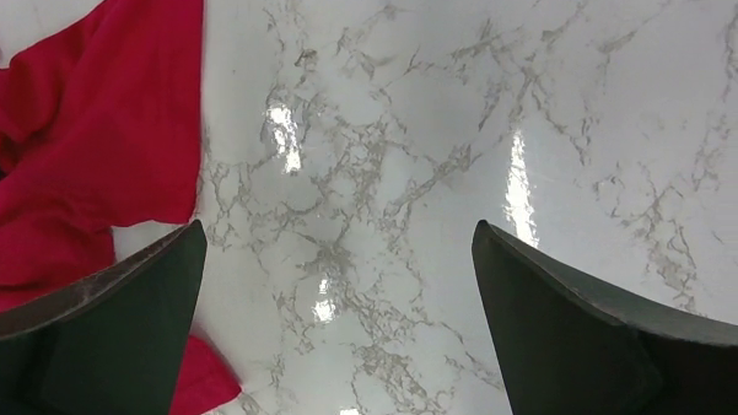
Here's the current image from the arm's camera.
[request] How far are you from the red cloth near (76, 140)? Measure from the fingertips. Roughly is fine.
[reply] 196 millimetres
